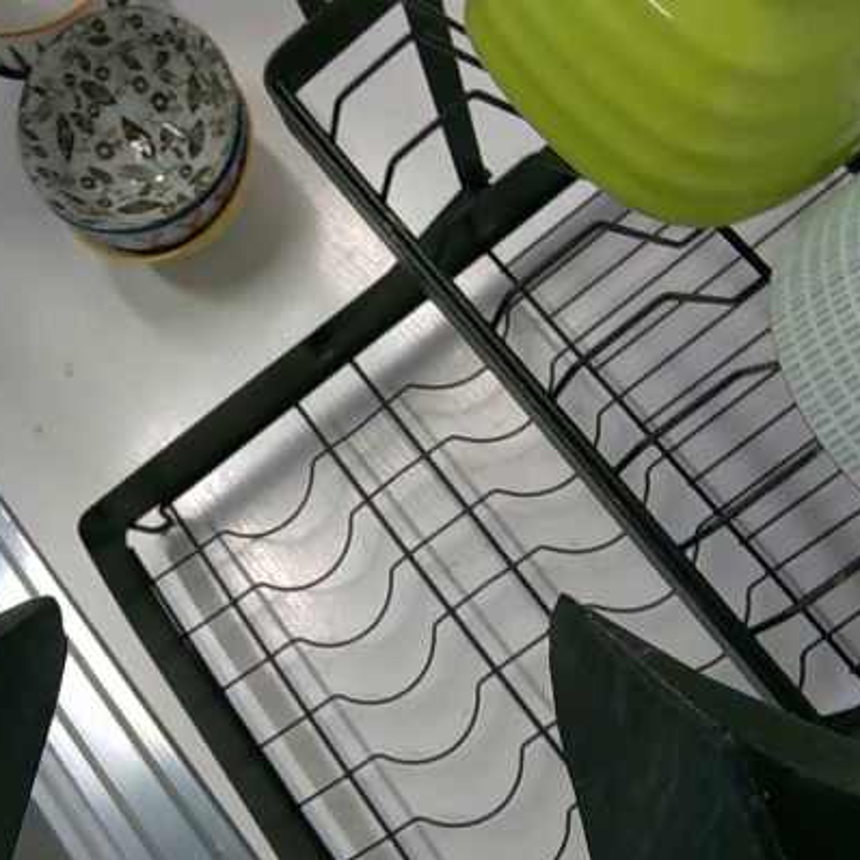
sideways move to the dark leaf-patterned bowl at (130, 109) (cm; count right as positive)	-11.2
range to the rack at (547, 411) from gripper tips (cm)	8.3
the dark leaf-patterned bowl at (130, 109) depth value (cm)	47.8
